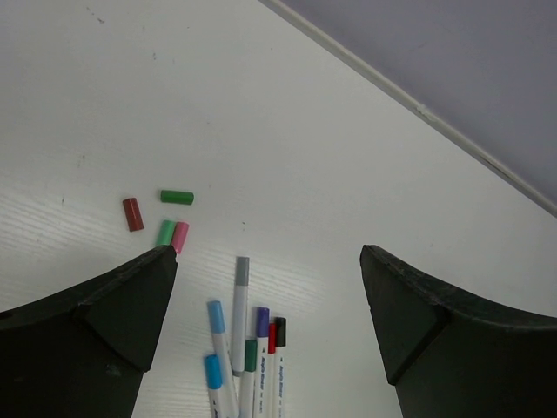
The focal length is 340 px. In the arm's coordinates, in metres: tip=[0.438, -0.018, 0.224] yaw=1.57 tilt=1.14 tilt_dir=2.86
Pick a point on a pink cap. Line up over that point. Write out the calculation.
Pink cap: at (178, 239)
Where the gripper would land: (165, 264)
Error right in the picture ≈ 0.010 m
Error up in the picture ≈ 0.024 m
Picture right, in the arm's axes = (cos(yaw), sin(yaw)) = (cos(1.57), sin(1.57)) = (0.001, 1.000)
Picture up, in the arm's axes = (-sin(yaw), cos(yaw)) = (-1.000, 0.001)
Move = error right × picture right + error up × picture up = 0.010 × (0.001, 1.000) + 0.024 × (-1.000, 0.001) = (-0.024, 0.010) m
Target = tip + move = (0.438, -0.018) + (-0.024, 0.010) = (0.414, -0.008) m
Length of the move = √((-0.024)² + 0.010²) = 0.026 m
Lined up before moving (within 0.02 m)? 0.026 ≥ 0.02, so no
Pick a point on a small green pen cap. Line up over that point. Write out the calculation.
Small green pen cap: at (250, 343)
Where the gripper would land: (165, 264)
Error right in the picture ≈ 0.089 m
Error up in the picture ≈ -0.081 m
Picture right, in the arm's axes = (cos(yaw), sin(yaw)) = (cos(1.57), sin(1.57)) = (0.001, 1.000)
Picture up, in the arm's axes = (-sin(yaw), cos(yaw)) = (-1.000, 0.001)
Move = error right × picture right + error up × picture up = 0.089 × (0.001, 1.000) + (-0.081) × (-1.000, 0.001) = (0.081, 0.089) m
Target = tip + move = (0.438, -0.018) + (0.081, 0.089) = (0.519, 0.071) m
Length of the move = √(0.081² + 0.089²) = 0.120 m
Lined up before moving (within 0.02 m)? 0.120 ≥ 0.02, so no
